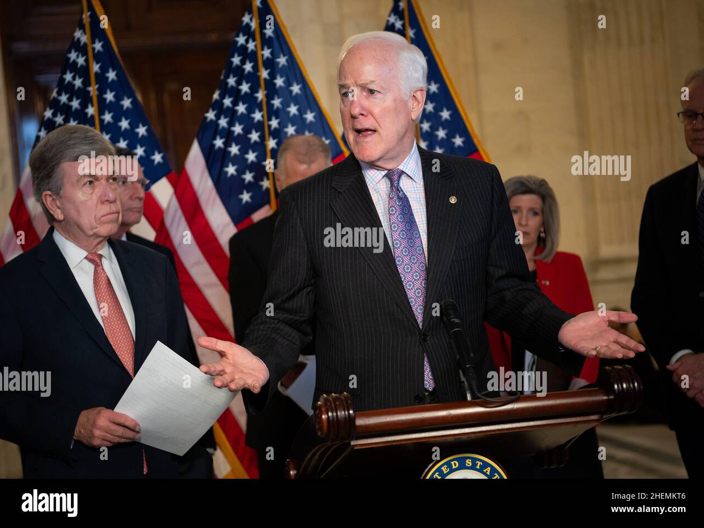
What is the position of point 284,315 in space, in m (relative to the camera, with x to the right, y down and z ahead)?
(-0.19, 0.14, 2.26)

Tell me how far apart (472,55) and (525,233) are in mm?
2792

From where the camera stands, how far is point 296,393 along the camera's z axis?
12.2 feet

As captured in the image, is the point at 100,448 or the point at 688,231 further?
the point at 688,231

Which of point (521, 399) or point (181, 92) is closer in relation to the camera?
point (521, 399)

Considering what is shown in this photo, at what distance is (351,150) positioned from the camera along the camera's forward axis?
2.33 m

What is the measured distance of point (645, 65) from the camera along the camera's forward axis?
6234mm

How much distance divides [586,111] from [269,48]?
267 cm

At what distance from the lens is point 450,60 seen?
6.27 metres

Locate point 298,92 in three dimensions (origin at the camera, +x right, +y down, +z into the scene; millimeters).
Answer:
(-327, -1053, 4993)

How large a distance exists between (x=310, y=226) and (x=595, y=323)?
812 mm

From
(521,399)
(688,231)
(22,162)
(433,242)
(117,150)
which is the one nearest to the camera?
(521,399)

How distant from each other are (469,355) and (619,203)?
4.98 meters

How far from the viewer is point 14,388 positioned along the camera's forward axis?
2465 mm

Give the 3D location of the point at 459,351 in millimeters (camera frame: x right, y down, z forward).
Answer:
(232, 189, 1752)

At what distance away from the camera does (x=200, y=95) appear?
608 centimetres

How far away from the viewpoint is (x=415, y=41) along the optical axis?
5.14 meters

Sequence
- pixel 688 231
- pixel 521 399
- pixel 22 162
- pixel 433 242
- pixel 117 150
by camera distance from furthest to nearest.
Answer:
1. pixel 22 162
2. pixel 117 150
3. pixel 688 231
4. pixel 433 242
5. pixel 521 399

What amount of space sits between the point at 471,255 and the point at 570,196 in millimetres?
4319

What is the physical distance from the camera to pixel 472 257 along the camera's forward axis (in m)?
2.25

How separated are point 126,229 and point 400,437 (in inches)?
111

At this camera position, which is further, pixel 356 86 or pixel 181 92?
pixel 181 92

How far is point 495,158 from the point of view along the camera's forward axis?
6.24m
